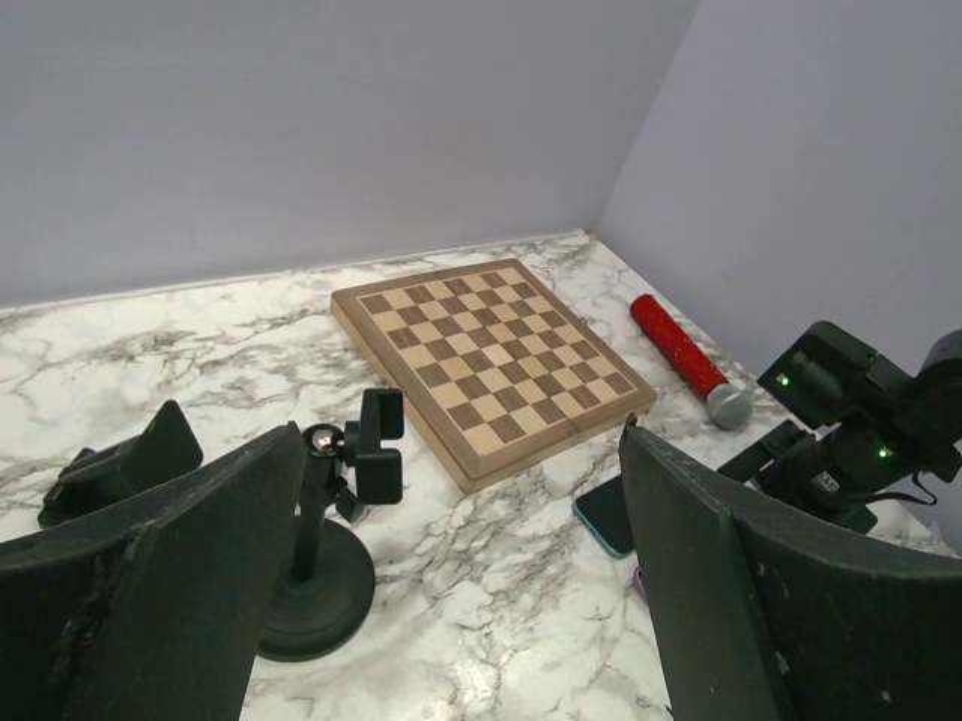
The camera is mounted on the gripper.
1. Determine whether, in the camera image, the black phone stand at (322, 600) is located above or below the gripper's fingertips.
In the camera image, the black phone stand at (322, 600) is below the gripper's fingertips.
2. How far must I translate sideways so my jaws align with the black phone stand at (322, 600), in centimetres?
That's 11.4 cm to the left.
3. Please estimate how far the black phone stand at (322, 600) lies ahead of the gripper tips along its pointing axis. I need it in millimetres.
64 mm along the approach axis.
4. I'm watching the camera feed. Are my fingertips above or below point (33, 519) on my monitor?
The fingertips appear above point (33, 519) in the image.
